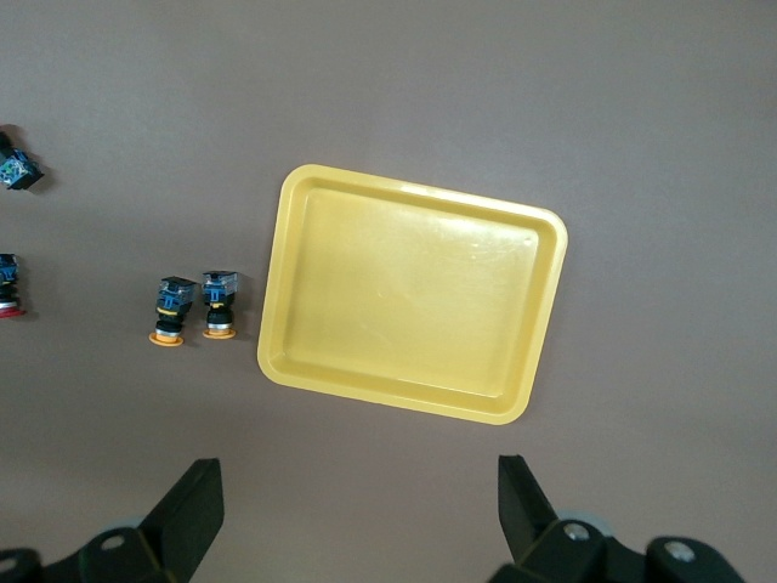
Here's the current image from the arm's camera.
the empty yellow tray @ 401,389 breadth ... 33.3 centimeters.
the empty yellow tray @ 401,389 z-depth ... 58.3 centimeters.
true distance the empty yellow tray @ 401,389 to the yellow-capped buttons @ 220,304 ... 24.0 centimeters.
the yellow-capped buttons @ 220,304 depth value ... 55.0 centimeters.
